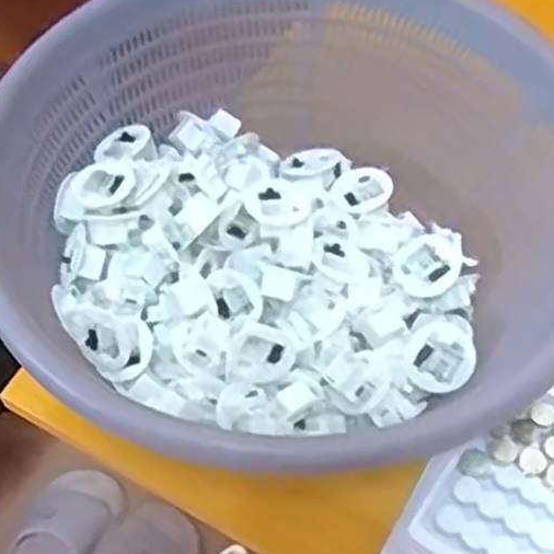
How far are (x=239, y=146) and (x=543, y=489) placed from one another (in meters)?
0.250

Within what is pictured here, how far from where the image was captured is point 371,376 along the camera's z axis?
0.402 metres

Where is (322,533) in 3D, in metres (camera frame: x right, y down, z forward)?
(0.024, 0.134, 0.424)

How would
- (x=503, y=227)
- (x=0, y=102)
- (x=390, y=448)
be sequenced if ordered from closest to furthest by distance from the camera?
(x=390, y=448), (x=0, y=102), (x=503, y=227)

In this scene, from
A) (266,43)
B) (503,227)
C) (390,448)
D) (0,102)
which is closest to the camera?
(390,448)

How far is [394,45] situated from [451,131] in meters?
0.056

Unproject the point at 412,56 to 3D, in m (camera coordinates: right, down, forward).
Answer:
(0.070, -0.115, 0.464)

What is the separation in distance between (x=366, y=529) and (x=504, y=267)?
0.151m

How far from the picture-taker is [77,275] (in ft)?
1.361

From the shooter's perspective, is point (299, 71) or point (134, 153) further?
point (299, 71)

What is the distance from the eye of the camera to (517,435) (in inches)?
14.21

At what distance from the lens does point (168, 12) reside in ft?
1.517

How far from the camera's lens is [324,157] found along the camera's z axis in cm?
48.4

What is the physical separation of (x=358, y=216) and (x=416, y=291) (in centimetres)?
5.1

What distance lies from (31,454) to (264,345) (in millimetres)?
636

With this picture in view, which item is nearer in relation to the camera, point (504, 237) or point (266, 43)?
point (504, 237)

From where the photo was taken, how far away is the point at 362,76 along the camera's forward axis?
0.489m

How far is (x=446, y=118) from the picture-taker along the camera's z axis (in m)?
0.462

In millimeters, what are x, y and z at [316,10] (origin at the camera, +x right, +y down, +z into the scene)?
(21, -146, 481)

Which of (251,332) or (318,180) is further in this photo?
(318,180)

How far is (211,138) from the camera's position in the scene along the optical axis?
0.482 m

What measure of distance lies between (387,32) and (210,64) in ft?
0.332

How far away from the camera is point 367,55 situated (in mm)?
482
